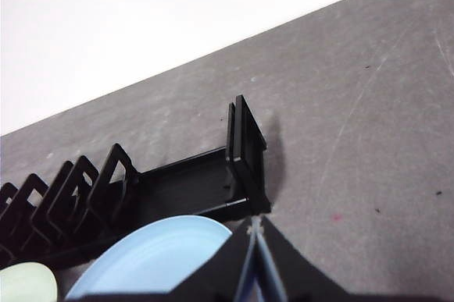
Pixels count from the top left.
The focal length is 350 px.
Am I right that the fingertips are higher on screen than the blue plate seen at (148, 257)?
yes
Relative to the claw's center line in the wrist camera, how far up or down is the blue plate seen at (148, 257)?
down: 16.4 cm
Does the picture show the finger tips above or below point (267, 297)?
above
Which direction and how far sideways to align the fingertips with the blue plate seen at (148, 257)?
left: 11.5 cm
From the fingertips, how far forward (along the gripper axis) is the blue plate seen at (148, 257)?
19.9 cm
